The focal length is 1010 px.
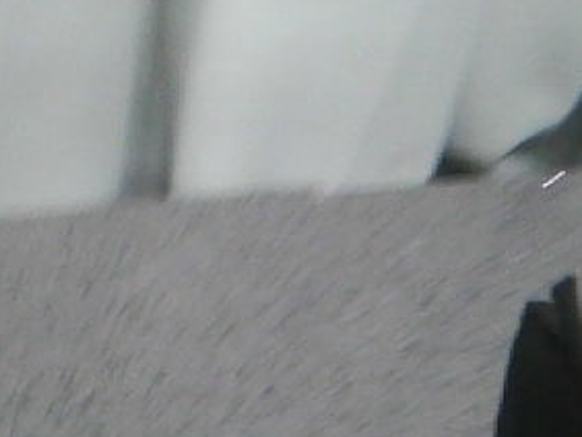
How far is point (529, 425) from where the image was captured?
4.30 inches

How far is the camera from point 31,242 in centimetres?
38.5

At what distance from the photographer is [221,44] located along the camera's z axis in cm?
37.9

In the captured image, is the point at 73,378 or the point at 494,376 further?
the point at 494,376

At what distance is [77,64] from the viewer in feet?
1.159

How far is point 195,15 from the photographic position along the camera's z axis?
37.5cm

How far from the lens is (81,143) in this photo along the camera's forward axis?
381 millimetres

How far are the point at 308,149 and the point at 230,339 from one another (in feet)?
0.290

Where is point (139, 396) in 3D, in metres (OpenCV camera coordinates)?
(-0.052, 0.060, 0.355)

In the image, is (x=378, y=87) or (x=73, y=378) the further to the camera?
(x=378, y=87)

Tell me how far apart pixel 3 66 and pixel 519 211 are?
249 mm

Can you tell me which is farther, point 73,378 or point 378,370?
point 378,370

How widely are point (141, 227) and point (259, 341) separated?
66 millimetres

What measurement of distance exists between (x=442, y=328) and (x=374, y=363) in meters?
0.037

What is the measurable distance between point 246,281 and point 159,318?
4.0 centimetres

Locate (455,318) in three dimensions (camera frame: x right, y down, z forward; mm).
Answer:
(65, 39, 418)

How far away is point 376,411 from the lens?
37.7 centimetres

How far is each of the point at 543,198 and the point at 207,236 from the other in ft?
0.555

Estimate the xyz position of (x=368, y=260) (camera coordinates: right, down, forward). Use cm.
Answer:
(3.2, 1.7, 42.6)

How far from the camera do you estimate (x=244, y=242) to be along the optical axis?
414mm

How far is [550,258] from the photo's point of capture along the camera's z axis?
1.504 feet
